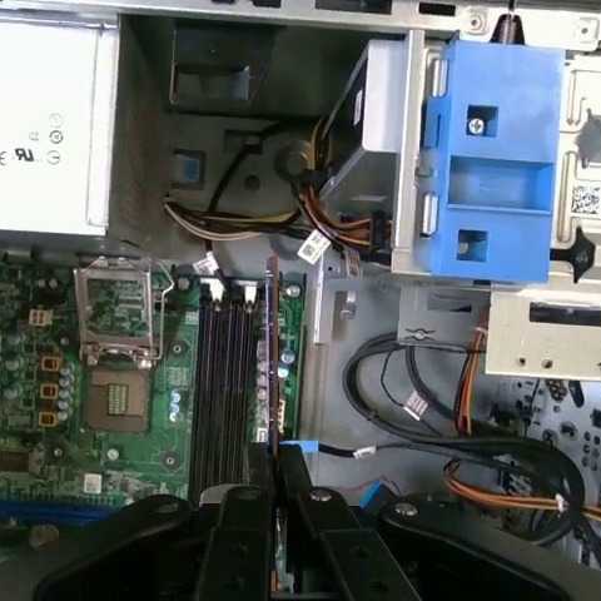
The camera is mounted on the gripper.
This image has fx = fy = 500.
Q1. depth check: moving the blue drive bracket to the CPU socket, does it go closer to the camera or farther from it?
A1. farther

Q2. Is the blue drive bracket narrow enough for the fingers, given they open to 0.1m? Reply YES or NO.
A2. YES

Q3. In the photo, is the blue drive bracket right or left of the CPU socket?
A3. right

